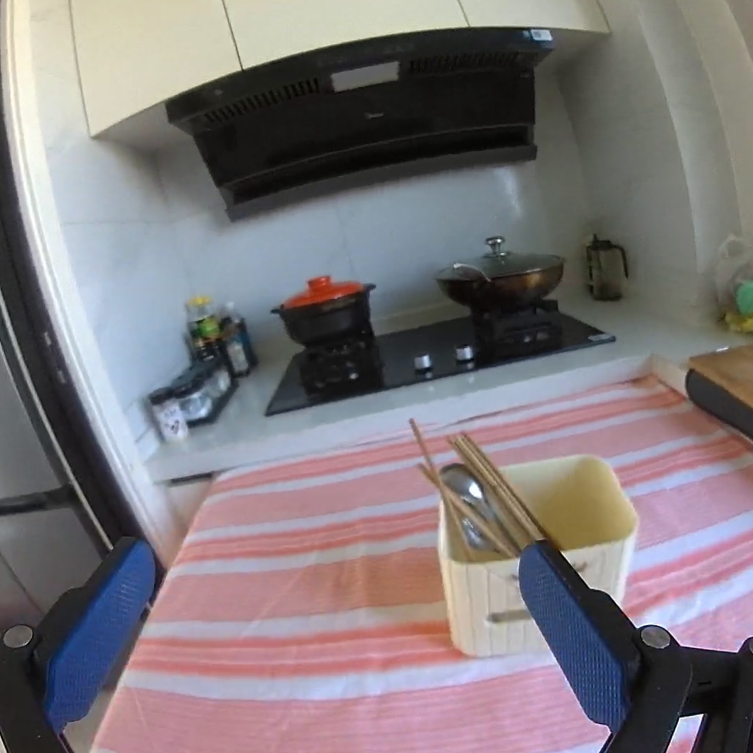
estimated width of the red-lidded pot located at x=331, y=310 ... 203 mm
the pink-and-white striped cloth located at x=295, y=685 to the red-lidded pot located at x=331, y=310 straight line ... 752 mm
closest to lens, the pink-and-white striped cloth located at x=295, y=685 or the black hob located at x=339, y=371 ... The pink-and-white striped cloth
